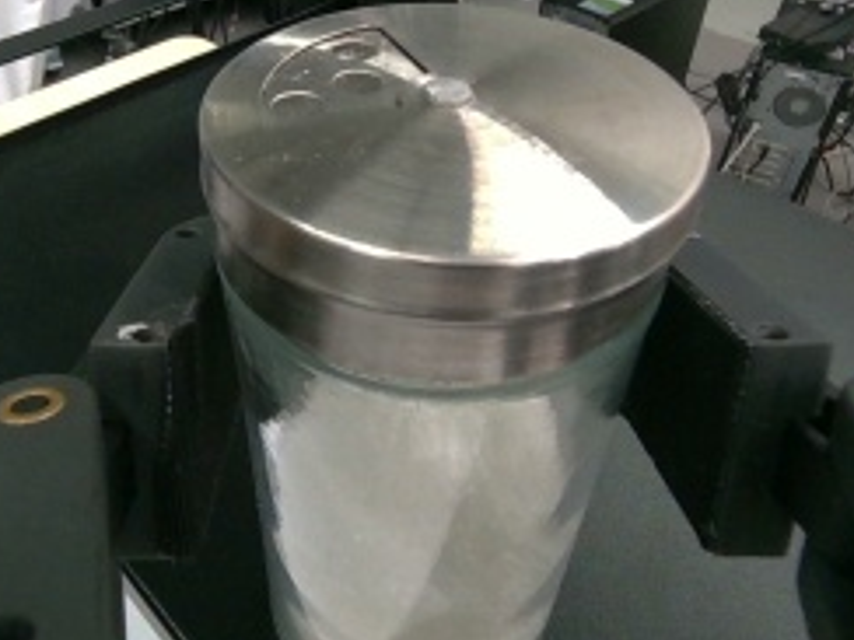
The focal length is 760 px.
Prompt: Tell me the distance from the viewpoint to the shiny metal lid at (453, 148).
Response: That's 5.6 cm.

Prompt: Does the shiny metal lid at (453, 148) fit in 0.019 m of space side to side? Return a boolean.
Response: false

